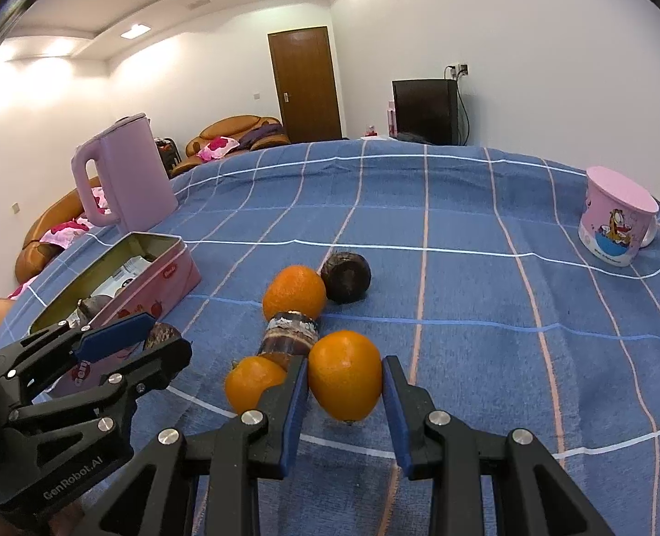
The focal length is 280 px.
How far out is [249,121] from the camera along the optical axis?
3.492 meters

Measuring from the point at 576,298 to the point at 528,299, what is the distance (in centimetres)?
5.6

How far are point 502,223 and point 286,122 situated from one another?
435.6 centimetres

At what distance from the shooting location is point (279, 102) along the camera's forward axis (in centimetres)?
372.3

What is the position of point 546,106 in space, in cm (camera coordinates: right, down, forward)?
(86.7, -69.4, 75.5)

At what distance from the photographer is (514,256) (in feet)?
0.728

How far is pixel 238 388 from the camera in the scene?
0.418 ft

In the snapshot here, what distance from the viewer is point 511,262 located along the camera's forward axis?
215 mm

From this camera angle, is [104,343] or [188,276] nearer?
[104,343]

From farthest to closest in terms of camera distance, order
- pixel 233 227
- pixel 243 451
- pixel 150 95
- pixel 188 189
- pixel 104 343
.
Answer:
pixel 150 95
pixel 188 189
pixel 233 227
pixel 104 343
pixel 243 451

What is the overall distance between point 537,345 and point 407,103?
2009 millimetres

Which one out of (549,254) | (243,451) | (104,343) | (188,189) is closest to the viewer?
(243,451)

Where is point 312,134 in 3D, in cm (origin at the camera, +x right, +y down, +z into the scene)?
(-28.7, -212.3, 412.4)

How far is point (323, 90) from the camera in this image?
376.8cm

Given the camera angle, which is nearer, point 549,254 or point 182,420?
point 182,420

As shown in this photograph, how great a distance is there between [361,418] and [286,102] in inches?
178.27

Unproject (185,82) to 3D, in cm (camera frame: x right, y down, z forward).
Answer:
(-216.3, -281.6, 314.1)

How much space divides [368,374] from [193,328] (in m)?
0.166

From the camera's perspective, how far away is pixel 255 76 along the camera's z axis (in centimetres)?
339.2

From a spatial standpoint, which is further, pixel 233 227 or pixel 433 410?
pixel 233 227

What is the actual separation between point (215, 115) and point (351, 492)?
14.957 feet

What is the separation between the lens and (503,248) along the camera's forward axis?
0.236m

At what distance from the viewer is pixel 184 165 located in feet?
10.000
